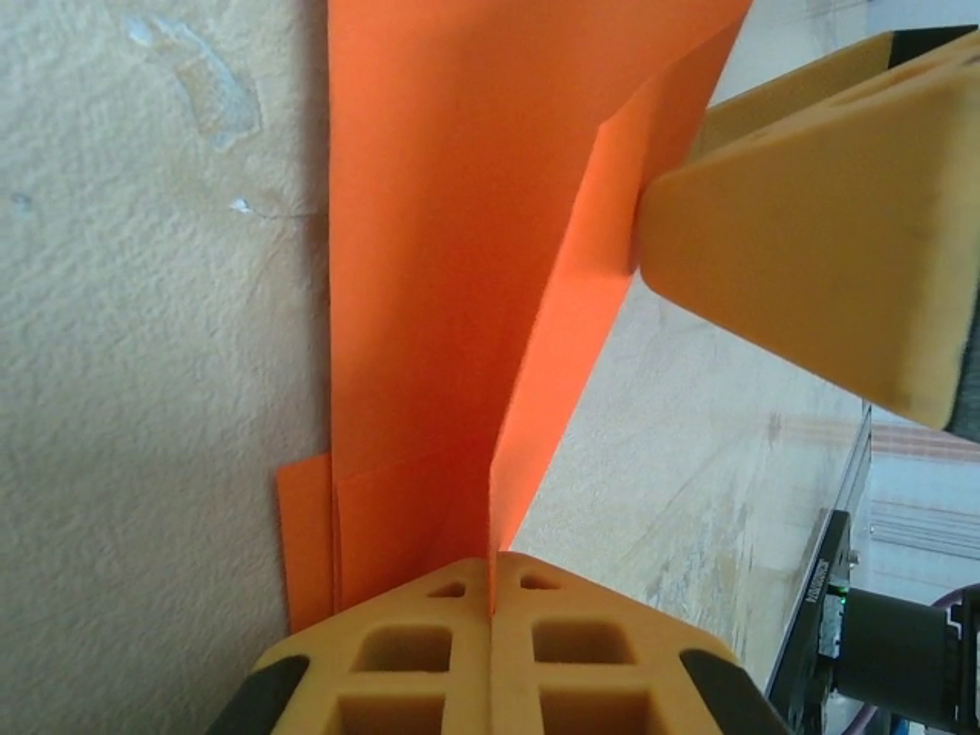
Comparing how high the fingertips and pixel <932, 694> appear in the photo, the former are higher.
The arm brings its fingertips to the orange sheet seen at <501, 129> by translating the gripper 0.2cm right, 6.4cm up and 3.2cm forward.
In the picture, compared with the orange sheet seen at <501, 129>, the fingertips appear lower.
